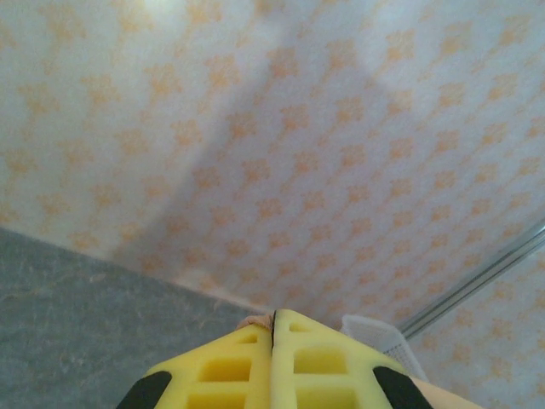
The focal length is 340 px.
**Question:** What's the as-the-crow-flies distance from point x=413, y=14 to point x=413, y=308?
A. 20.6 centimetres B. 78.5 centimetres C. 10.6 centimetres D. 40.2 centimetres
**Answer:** B. 78.5 centimetres

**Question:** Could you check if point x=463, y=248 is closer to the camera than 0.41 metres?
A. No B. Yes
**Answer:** A. No

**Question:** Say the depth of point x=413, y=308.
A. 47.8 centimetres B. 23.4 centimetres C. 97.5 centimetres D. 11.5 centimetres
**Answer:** C. 97.5 centimetres

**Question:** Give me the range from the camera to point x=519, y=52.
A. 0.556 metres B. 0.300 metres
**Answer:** A. 0.556 metres

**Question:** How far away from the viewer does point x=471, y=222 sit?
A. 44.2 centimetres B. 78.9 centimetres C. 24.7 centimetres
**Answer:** B. 78.9 centimetres

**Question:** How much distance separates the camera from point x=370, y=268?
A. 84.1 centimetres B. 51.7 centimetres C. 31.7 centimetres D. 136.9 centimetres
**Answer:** A. 84.1 centimetres

